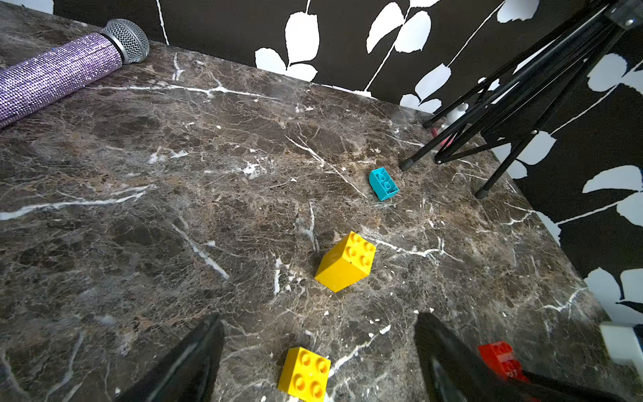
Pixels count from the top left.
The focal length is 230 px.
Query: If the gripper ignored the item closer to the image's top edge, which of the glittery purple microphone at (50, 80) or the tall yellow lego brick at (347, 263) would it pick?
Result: the tall yellow lego brick
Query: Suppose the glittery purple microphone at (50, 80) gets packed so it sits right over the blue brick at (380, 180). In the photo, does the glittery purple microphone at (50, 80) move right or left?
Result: right
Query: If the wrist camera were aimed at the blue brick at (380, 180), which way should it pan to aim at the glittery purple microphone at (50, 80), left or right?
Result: left
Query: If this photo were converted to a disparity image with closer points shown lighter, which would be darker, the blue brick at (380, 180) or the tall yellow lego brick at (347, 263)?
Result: the blue brick
